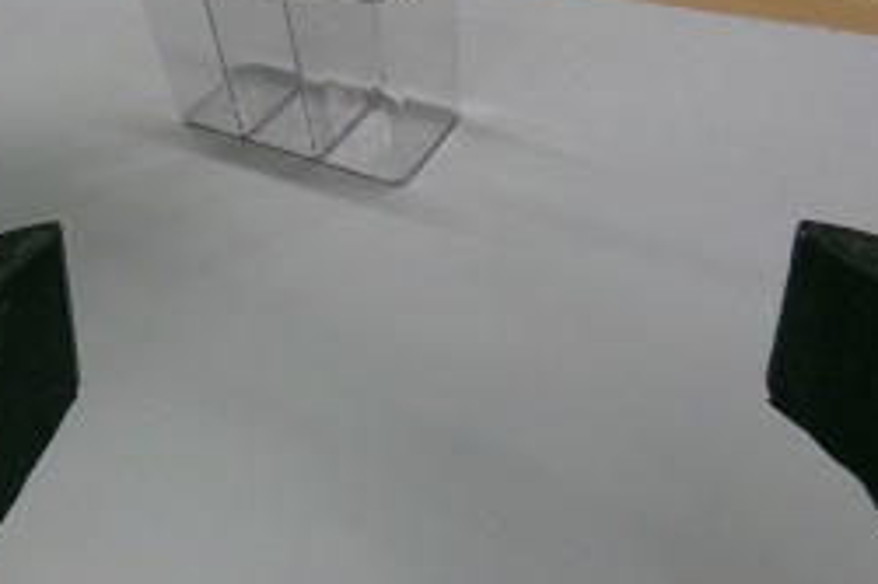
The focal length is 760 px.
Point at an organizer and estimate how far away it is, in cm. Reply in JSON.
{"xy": [299, 1], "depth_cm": 27.7}
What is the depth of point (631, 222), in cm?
28.5
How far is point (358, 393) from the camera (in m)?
0.244
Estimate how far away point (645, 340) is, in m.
0.244
